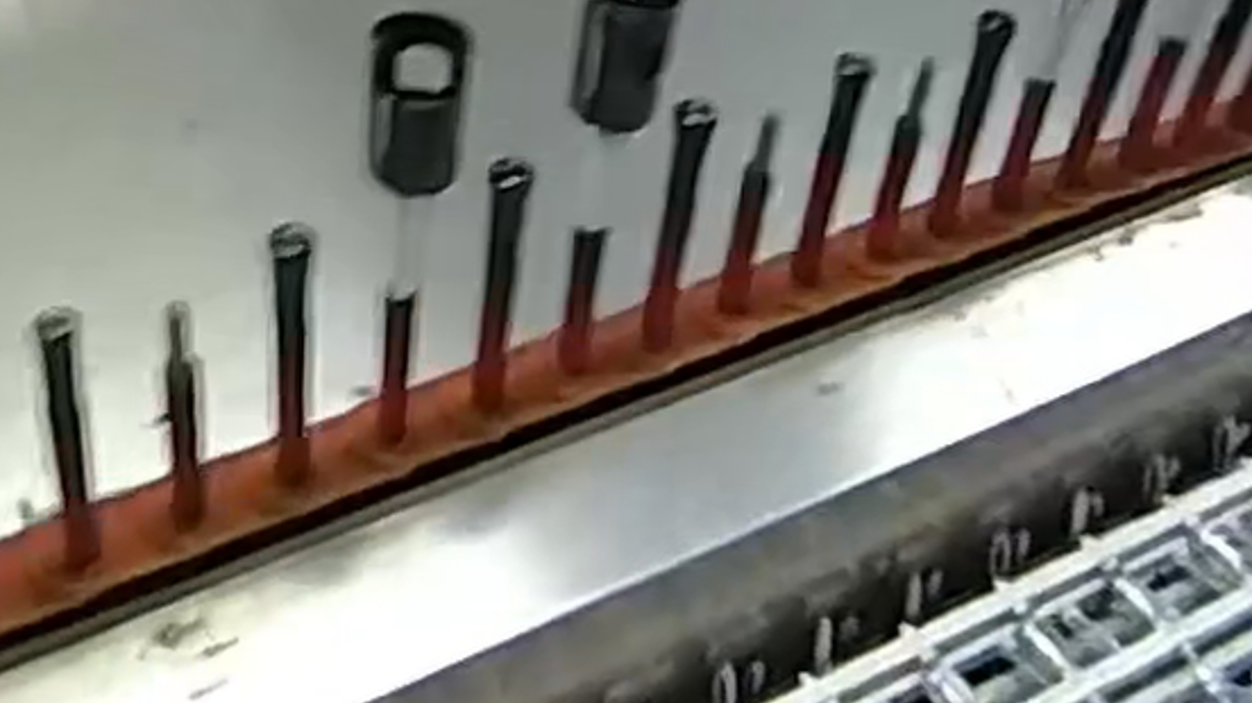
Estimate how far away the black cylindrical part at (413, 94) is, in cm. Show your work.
Edges: (420, 10), (408, 201)
True size ≈ 7.9 cm
Size in pixels = √((420 - 408)² + (201 - 10)²) = 191 px
Focal length ≈ 1540 px
Distance from the camera = focal length · true size / size in pixels = 1540 · 7.9 / 191 = 63.7 cm
